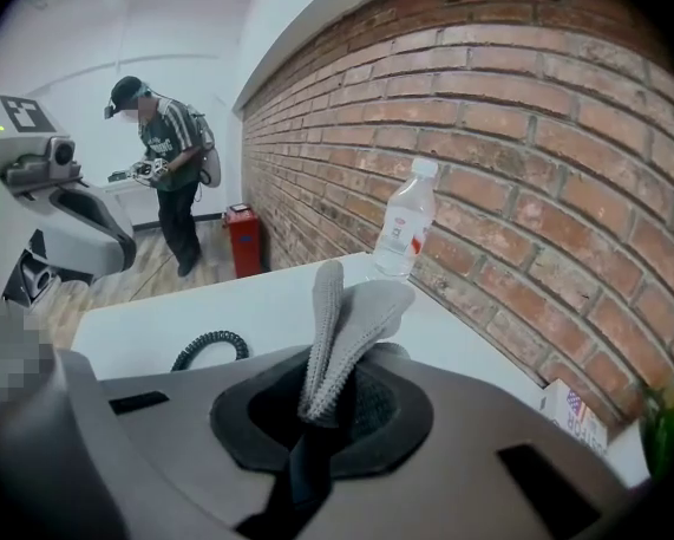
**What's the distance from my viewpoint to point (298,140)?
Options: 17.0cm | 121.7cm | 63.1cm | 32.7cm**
63.1cm

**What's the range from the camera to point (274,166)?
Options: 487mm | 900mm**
900mm

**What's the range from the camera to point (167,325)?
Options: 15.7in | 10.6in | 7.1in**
7.1in

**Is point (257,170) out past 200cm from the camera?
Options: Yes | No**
No

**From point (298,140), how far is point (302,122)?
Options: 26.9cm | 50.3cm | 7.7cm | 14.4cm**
7.7cm

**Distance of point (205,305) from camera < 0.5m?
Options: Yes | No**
Yes

